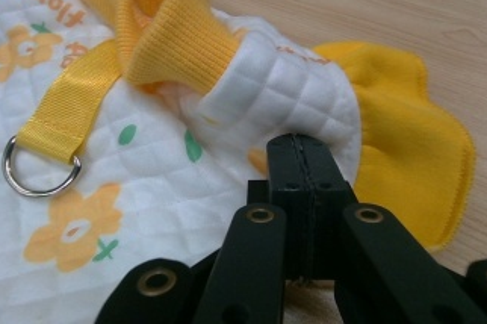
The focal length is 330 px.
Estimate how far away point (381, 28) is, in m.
0.159
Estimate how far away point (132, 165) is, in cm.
10.4
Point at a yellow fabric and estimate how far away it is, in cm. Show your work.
Pixel: (418, 152)
Opposite edges: (379, 46), (437, 249)
Span in the image = sqrt((437 - 379)^2 + (249 - 46)^2) = 211 px
True span: about 6.8 cm
Depth = focal length * true span / span in the image = 330 * 6.8 / 211 = 10.6 cm
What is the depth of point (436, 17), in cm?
16.4
